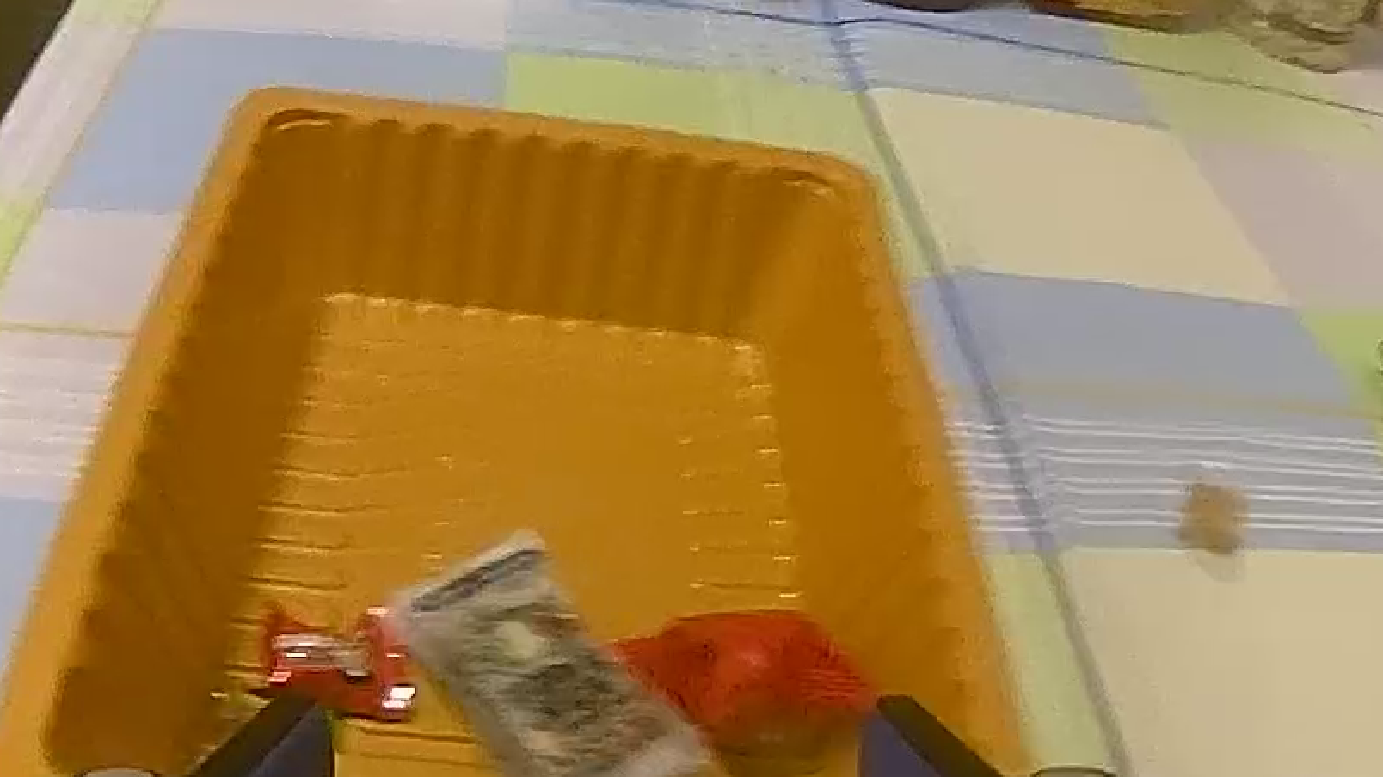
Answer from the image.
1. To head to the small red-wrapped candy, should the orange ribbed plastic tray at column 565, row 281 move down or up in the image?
down
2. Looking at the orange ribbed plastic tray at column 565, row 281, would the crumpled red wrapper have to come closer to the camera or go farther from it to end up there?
farther
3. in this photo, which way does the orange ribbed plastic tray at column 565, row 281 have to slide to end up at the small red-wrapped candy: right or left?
left
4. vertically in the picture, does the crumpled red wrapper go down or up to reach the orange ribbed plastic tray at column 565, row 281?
up
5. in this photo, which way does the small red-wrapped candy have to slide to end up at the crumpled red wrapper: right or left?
right
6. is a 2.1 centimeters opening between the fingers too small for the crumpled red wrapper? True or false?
true
